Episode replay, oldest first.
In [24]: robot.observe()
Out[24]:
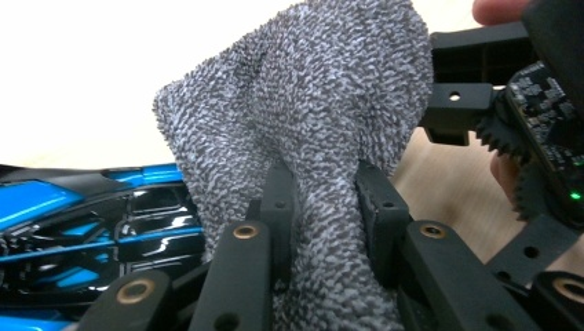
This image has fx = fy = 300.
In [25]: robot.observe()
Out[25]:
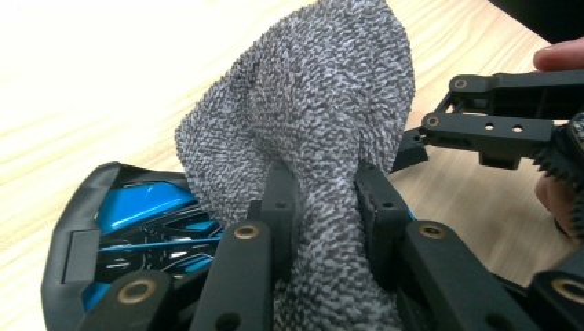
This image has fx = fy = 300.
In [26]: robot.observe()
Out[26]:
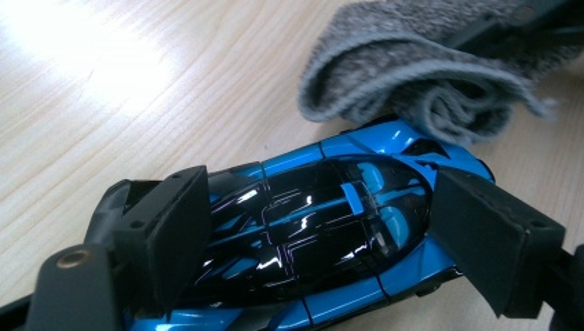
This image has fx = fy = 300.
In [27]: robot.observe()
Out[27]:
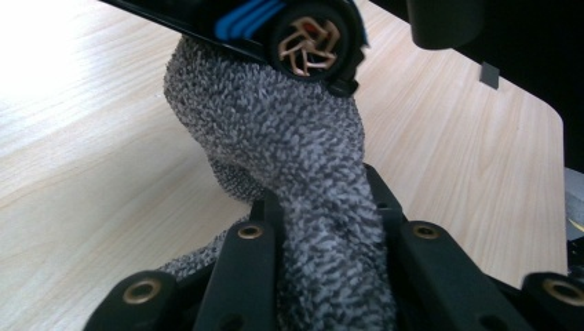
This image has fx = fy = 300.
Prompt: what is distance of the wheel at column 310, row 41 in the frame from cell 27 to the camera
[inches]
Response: 3.1 inches

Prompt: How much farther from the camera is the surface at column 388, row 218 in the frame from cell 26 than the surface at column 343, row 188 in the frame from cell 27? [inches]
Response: 1.1 inches

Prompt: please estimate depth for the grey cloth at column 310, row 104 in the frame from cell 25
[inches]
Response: 3.1 inches

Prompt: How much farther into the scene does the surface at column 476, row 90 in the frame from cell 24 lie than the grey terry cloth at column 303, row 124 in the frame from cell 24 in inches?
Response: 1.0 inches

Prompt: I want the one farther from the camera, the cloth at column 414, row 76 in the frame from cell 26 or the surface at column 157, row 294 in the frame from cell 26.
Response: the cloth at column 414, row 76 in the frame from cell 26

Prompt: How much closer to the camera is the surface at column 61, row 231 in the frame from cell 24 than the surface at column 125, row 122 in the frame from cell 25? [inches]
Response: 2.6 inches

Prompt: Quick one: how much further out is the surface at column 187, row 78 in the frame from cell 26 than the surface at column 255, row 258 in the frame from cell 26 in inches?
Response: 3.3 inches

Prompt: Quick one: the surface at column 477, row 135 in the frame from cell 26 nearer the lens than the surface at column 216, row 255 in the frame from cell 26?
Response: no

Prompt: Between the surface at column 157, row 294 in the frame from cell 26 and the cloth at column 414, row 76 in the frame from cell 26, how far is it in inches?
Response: 3.8 inches

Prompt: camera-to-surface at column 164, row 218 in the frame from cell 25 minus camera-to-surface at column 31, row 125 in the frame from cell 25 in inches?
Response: -1.4 inches

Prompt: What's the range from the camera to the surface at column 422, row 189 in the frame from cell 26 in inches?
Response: 4.3 inches

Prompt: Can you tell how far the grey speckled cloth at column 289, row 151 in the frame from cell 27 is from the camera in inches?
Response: 3.1 inches

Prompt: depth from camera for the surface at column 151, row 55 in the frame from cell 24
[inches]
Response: 6.6 inches

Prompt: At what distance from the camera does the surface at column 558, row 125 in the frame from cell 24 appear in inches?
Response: 3.3 inches

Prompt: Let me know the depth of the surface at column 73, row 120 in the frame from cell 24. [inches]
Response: 5.6 inches

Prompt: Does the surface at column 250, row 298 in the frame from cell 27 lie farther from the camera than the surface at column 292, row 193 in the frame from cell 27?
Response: no

